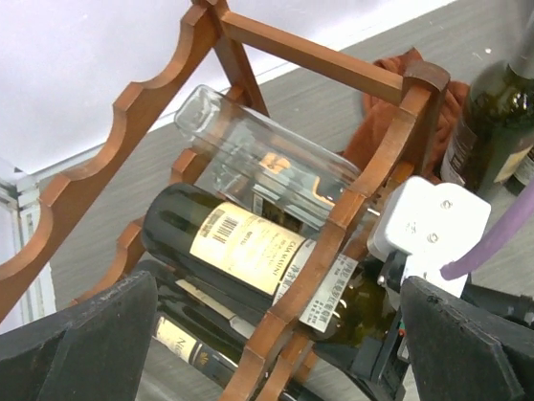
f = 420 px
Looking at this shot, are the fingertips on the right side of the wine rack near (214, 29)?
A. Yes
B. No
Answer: A.
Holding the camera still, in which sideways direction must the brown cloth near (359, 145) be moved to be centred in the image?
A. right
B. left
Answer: B.
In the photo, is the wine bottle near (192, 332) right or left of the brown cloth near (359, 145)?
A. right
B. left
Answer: B.
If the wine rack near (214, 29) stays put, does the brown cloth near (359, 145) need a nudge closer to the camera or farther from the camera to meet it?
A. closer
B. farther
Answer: A.
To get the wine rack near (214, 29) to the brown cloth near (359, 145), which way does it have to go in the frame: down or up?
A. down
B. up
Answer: A.
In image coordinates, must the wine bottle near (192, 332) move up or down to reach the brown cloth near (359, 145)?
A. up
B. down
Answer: A.
